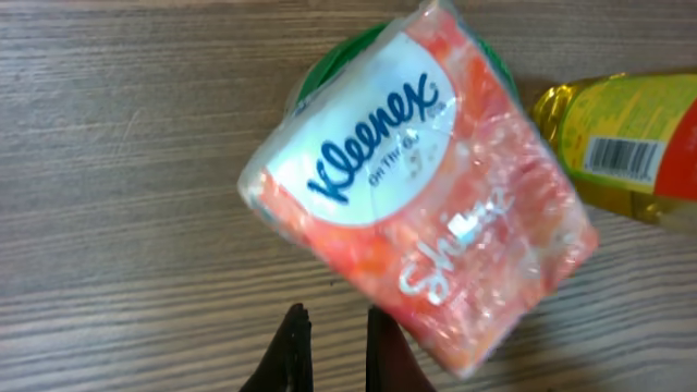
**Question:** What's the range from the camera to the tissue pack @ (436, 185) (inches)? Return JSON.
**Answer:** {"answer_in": 2.9}

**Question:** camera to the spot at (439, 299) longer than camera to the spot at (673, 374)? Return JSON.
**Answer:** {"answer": false}

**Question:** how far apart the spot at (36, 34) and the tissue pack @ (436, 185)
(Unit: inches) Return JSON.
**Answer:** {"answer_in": 6.8}

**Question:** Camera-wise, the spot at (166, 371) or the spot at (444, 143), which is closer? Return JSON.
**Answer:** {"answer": "spot at (444, 143)"}

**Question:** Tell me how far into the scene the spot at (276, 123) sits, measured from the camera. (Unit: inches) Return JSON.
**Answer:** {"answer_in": 6.7}

